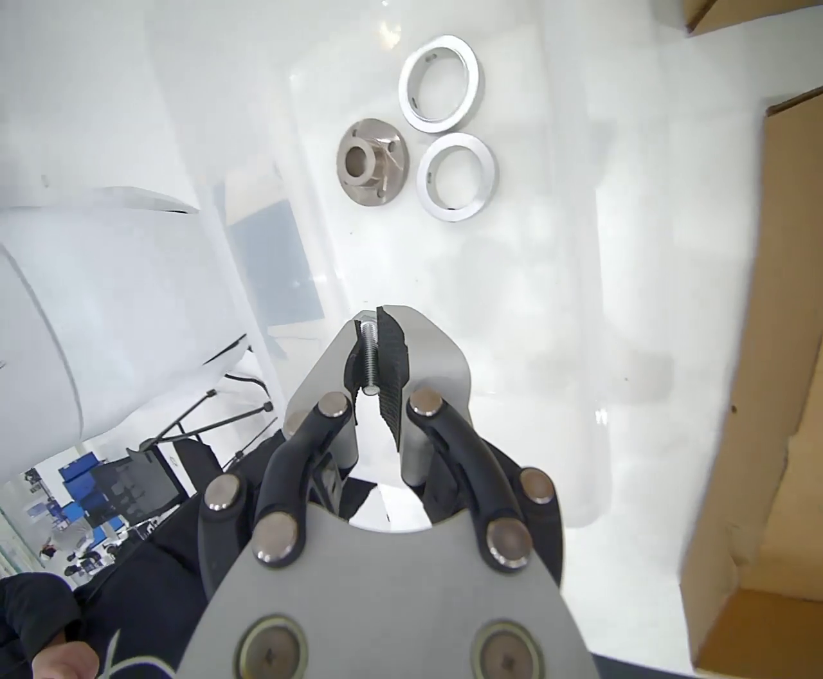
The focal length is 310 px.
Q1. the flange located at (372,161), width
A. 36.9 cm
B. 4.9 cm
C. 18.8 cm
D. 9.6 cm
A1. B

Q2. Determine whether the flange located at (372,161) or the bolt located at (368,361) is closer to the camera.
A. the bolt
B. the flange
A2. A

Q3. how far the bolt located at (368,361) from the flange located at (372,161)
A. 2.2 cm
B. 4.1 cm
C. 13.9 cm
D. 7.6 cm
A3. C

